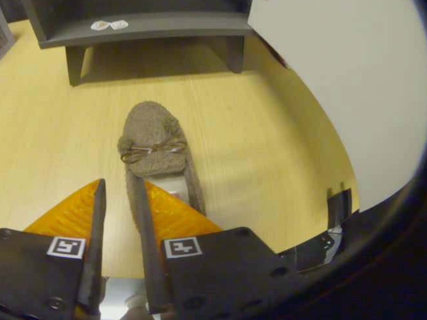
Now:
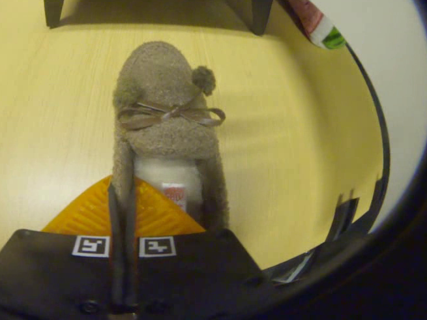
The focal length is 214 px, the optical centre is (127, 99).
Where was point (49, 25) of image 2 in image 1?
[72, 84]
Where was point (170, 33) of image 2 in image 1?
[166, 83]
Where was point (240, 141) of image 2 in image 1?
[226, 159]
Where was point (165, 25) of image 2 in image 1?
[162, 77]
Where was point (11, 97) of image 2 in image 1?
[50, 140]
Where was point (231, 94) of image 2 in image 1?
[215, 126]
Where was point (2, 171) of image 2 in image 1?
[48, 195]
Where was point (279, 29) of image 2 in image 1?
[257, 63]
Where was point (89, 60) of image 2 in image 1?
[108, 110]
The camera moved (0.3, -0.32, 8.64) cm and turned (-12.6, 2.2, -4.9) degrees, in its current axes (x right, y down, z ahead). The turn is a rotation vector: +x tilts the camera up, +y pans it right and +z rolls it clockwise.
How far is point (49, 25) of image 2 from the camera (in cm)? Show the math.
Same point in image 1: (72, 84)
Lens distortion: too large to triangulate
Depth by eye ≈ 28.9 cm
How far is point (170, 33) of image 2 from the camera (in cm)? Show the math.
Same point in image 1: (166, 83)
Lens distortion: too large to triangulate
Depth by eye ≈ 27.8 cm
